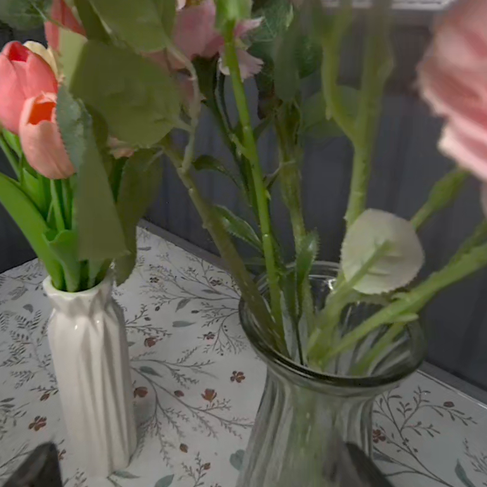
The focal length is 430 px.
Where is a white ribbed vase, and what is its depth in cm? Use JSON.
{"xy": [87, 337], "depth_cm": 31.3}
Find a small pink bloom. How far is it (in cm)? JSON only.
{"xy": [24, 76], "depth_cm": 21.3}
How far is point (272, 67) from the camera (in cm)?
23.9
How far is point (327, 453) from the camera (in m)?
0.22
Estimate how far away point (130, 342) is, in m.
0.53
